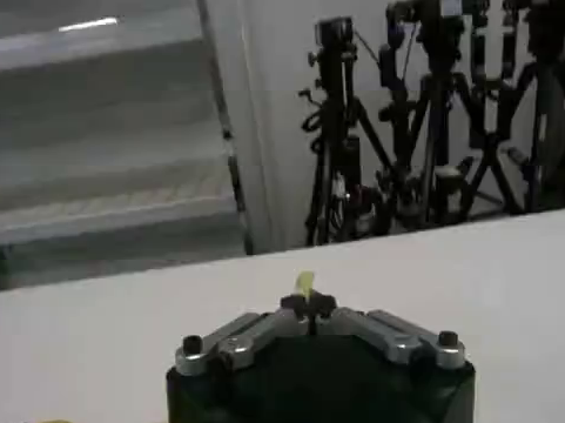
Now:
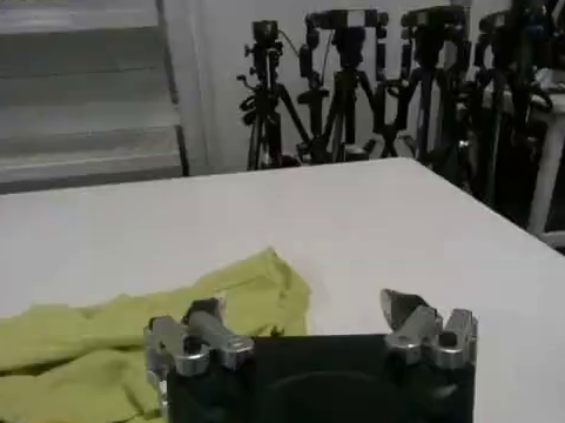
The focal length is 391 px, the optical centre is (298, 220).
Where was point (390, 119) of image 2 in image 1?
[490, 129]
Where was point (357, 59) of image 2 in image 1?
[453, 57]
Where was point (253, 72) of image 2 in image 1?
[318, 85]
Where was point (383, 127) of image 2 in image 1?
[483, 140]
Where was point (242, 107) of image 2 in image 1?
[305, 127]
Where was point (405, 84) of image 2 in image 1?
[510, 83]
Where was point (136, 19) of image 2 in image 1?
[180, 31]
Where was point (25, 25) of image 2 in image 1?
[47, 52]
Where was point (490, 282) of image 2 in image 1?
out of view
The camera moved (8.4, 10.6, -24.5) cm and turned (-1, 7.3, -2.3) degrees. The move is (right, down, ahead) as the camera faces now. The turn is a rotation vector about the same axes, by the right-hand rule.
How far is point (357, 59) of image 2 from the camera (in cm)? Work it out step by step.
In image 1: (453, 57)
Lens distortion: small
With the camera's turn undone = (453, 57) rotated by (1, -7.3, 2.3) degrees = (405, 61)
Disparity in x = 405 - 357 = 48 px
Pixels from centre = 405 - 298 = 107 px
Depth = (focal length * move right - pixels from centre * move ahead) / disparity = (391 * 8.4 - 107 * (-24.5)) / 48 = (3284.4 - (-2621.5)) / 48 = 5905.9 / 48 = 123.0 cm
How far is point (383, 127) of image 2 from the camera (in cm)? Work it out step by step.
In image 1: (483, 140)
Lens distortion: small
With the camera's turn undone = (483, 140) rotated by (1, -7.3, 2.3) degrees = (429, 143)
Disparity in x = 429 - 383 = 46 px
Pixels from centre = 429 - 298 = 131 px
Depth = (focal length * move right - pixels from centre * move ahead) / disparity = (391 * 8.4 - 131 * (-24.5)) / 46 = (3284.4 - (-3209.5)) / 46 = 6493.9 / 46 = 141.2 cm
